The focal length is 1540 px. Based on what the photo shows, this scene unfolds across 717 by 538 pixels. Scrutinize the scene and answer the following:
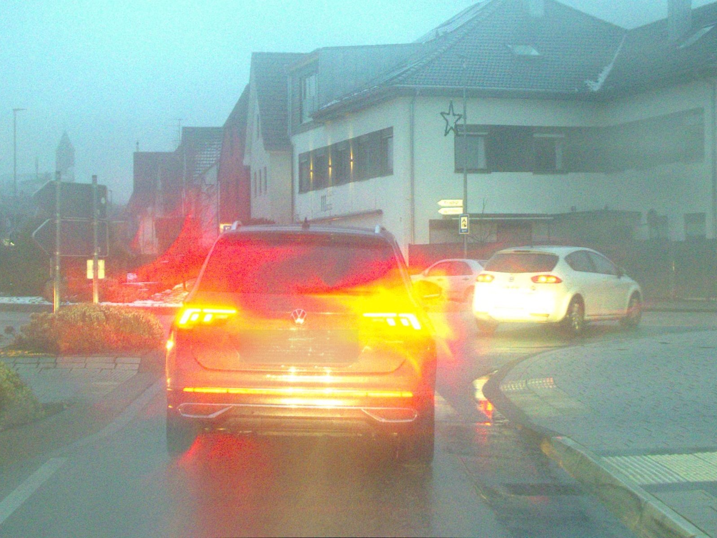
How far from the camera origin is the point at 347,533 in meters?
9.02

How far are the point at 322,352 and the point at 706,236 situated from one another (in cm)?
4306

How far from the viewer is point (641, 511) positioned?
858 centimetres

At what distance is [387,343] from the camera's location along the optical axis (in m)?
9.57

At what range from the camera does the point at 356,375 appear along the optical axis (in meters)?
9.56

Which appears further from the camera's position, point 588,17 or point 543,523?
point 588,17

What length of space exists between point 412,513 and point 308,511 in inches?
25.2

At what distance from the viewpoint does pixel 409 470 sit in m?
9.67

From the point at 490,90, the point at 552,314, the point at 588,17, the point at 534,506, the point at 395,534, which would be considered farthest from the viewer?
the point at 588,17

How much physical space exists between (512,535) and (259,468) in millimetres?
1884

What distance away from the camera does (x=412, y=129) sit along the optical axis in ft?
181

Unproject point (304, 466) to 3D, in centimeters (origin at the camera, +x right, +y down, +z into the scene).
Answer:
(-33, 120, 944)

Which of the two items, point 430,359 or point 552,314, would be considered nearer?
point 430,359

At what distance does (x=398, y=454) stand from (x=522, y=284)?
1519 centimetres

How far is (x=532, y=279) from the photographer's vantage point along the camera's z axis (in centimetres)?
2449

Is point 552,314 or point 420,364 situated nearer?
point 420,364

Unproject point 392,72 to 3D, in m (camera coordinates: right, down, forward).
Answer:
(1.42, -8.20, 64.63)

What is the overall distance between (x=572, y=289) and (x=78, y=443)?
14.4 m

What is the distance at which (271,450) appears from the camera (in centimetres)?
948

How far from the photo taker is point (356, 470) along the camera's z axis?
31.5ft

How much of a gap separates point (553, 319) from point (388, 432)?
1511 centimetres

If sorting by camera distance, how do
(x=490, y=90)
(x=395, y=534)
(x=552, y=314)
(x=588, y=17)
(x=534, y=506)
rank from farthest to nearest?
1. (x=588, y=17)
2. (x=490, y=90)
3. (x=552, y=314)
4. (x=534, y=506)
5. (x=395, y=534)

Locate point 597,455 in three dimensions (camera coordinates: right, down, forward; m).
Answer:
(1.61, 1.25, 10.42)
